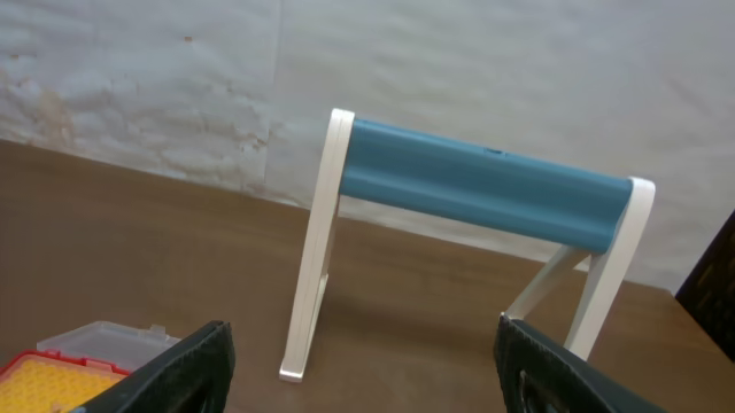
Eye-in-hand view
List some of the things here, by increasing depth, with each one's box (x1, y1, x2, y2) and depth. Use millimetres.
- yellow and red tray: [0, 350, 130, 413], 305 mm
- clear plastic container: [37, 321, 180, 372], 400 mm

